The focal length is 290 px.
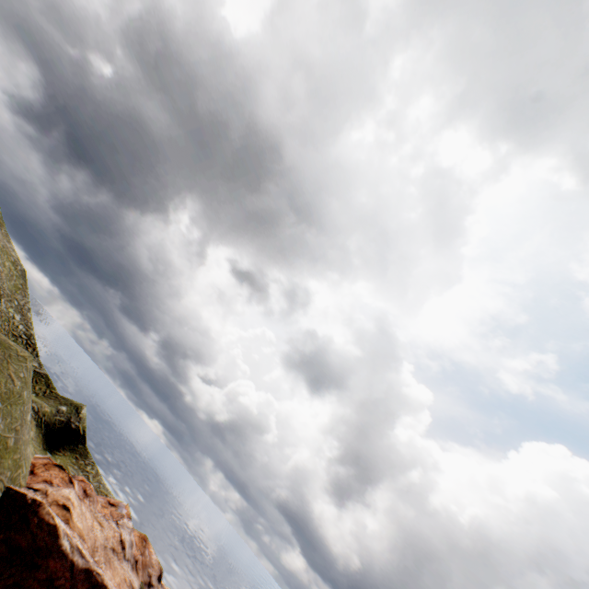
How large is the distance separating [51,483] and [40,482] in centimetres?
80

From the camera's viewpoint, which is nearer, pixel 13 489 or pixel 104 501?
pixel 13 489

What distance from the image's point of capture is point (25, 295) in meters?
49.1

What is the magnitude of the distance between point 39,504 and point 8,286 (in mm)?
40326

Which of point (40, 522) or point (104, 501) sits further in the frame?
point (104, 501)

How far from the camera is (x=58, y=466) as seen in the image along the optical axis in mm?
25469

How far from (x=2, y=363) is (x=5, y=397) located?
94.4 inches

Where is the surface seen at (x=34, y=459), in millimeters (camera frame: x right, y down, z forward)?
(-22360, 14207, 25328)

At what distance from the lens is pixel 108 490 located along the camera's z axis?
35.4m

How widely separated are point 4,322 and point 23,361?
87.6 feet

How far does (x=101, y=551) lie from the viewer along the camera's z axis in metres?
24.7

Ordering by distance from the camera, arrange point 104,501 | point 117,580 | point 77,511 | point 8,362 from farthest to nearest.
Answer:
point 104,501
point 117,580
point 77,511
point 8,362

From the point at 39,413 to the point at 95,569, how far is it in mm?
21897

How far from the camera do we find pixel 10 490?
19.7 metres

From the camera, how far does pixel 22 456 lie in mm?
21734

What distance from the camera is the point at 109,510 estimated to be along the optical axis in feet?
95.9

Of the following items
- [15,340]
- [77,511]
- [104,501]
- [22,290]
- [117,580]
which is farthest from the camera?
[22,290]

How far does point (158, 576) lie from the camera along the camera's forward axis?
3381 centimetres

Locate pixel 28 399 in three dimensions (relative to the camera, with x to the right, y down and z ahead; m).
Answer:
(-21.12, 8.35, 23.34)

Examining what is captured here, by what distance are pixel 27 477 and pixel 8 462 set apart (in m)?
3.65

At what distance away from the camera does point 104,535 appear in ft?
84.9

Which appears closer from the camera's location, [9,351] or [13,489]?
[13,489]

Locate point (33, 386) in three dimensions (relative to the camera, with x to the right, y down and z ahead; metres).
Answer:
(-34.77, 12.33, 39.25)
